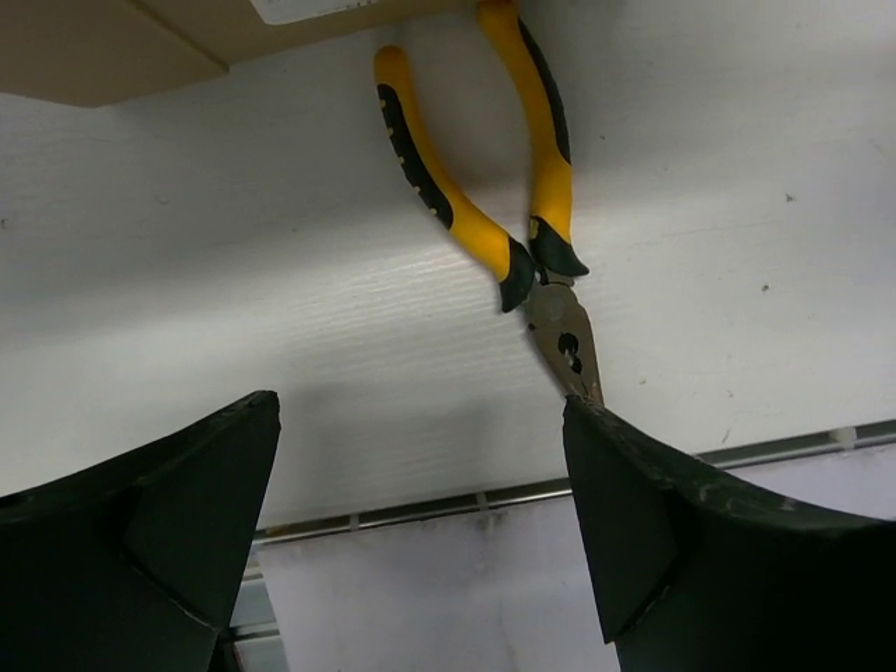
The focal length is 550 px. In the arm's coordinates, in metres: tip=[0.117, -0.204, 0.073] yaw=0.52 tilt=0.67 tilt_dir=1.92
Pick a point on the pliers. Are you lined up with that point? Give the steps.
Pliers: at (534, 279)
Where the gripper would land if it went straight down: (402, 350)
Gap right in the picture ≈ 0.047 m
Gap up in the picture ≈ 0.027 m
Picture right, in the arm's axes = (cos(yaw), sin(yaw)) = (cos(0.52), sin(0.52)) = (0.868, 0.497)
Picture up, in the arm's axes = (-sin(yaw), cos(yaw)) = (-0.497, 0.868)
Move = gap right × picture right + gap up × picture up = 0.047 × (0.868, 0.497) + 0.027 × (-0.497, 0.868) = (0.027, 0.047) m
New position = tip + move = (0.117, -0.204) + (0.027, 0.047) = (0.144, -0.157) m
Distance to move = √(0.027² + 0.047²) = 0.054 m
Lined up (within 0.02 m)? 0.054 ≥ 0.02, so no
